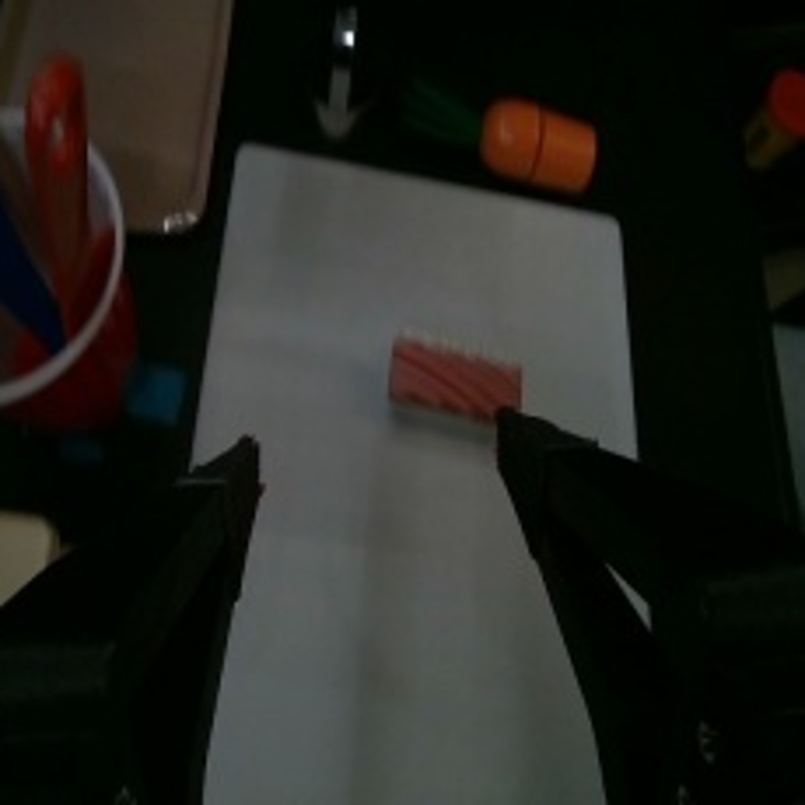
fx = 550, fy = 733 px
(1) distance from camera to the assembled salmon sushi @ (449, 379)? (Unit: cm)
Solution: 29.8 centimetres
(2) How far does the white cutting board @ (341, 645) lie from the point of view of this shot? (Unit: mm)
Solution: 294 millimetres
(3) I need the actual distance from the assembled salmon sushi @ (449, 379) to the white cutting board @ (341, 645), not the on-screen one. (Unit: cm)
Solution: 12.2 centimetres
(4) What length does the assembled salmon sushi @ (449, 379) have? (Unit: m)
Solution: 0.073 metres
